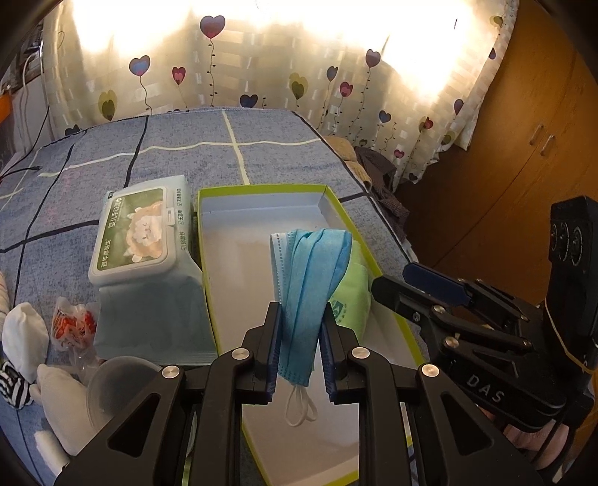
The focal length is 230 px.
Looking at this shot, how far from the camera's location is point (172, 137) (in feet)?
1.03

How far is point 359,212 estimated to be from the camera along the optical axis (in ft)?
0.98

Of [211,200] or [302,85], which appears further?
[302,85]

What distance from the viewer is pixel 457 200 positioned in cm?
72.9

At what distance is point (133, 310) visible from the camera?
108 mm

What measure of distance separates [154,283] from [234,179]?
203 mm

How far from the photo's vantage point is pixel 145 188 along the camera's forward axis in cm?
16.0

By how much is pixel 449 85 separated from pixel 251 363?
0.90 meters

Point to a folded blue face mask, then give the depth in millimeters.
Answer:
(310, 269), 111 millimeters

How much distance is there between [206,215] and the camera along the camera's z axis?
0.23 metres

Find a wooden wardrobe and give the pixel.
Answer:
(523, 149)

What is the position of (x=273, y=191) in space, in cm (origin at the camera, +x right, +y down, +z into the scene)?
(-2.7, -6.6, 25.1)

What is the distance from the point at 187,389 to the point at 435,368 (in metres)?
0.09

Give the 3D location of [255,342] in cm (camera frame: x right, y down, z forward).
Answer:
(-1.7, 3.7, 8.8)

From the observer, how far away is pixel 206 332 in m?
0.13

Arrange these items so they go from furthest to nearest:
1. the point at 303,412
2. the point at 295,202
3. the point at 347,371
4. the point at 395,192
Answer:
1. the point at 395,192
2. the point at 295,202
3. the point at 303,412
4. the point at 347,371

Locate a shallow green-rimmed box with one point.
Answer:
(261,188)

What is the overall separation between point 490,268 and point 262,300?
89.7cm

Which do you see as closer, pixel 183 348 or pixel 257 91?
pixel 183 348

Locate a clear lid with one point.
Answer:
(111, 385)

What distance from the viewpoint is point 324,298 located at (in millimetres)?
107
